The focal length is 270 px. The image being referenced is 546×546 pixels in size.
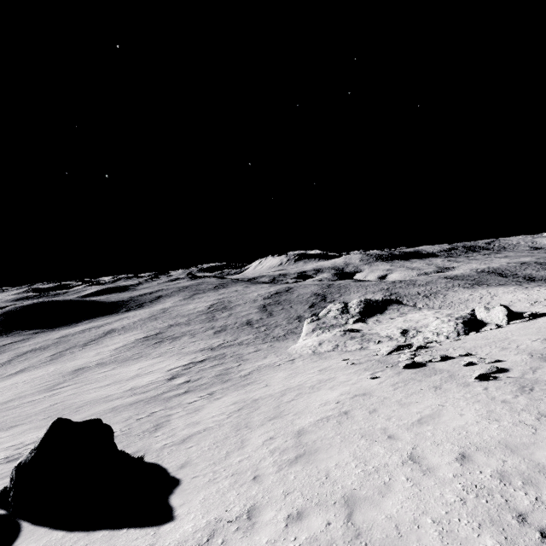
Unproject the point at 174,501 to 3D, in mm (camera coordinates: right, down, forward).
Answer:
(-2606, 6034, 7219)

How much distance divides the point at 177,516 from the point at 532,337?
821 inches

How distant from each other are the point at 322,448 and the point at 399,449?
7.38 ft

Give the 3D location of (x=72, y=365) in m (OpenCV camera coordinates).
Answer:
(-35.55, 16.38, 48.31)

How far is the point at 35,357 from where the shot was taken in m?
63.5

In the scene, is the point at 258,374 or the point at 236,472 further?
the point at 258,374

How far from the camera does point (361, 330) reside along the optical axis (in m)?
37.3

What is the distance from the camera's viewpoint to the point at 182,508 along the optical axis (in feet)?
22.4

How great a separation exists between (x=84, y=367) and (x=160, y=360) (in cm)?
1609

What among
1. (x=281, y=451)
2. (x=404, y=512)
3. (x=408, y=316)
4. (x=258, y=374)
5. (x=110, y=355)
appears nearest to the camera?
(x=404, y=512)

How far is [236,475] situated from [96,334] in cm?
8315

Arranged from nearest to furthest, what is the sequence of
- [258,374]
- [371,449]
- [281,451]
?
1. [371,449]
2. [281,451]
3. [258,374]

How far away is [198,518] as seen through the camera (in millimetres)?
6328

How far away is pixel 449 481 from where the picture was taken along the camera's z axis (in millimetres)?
5734

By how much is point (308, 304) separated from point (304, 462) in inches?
2690

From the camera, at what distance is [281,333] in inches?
1972

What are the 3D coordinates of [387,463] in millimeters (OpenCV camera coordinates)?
(2890, 4802, 6875)

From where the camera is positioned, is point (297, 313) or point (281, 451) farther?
point (297, 313)

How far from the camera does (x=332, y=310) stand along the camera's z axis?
50219mm

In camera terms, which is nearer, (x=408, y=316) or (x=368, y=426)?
(x=368, y=426)

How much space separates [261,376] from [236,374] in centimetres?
339

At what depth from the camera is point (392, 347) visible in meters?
23.9

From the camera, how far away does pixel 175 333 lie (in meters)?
61.3
